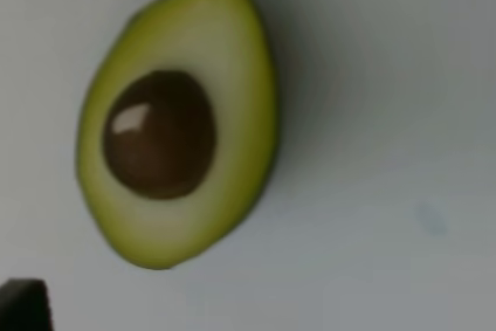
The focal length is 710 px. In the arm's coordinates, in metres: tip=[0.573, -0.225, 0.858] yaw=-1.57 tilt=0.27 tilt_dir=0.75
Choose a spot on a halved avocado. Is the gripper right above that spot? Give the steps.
Halved avocado: pixel (177, 137)
Going straight down, the gripper lands at: (365, 144)
Error right in the image: about -0.051 m
Error up in the image: about 0.009 m
Image right, in the arm's axes = (cos(yaw), sin(yaw)) = (cos(-1.57), sin(-1.57)) = (0.001, -1.000)
Image up, in the arm's axes = (-sin(yaw), cos(yaw)) = (1.000, 0.001)
Move = error right * image right + error up * image up = -0.051 * (0.001, -1.000) + 0.009 * (1.000, 0.001) = (0.009, 0.051) m
Target = tip + move = (0.573, -0.225) + (0.009, 0.051) = (0.582, -0.174) m
Length of the move = sqrt(0.009^2 + 0.051^2) = 0.052 m
Lined up (within 0.02 m)? 0.052 >= 0.02, so no
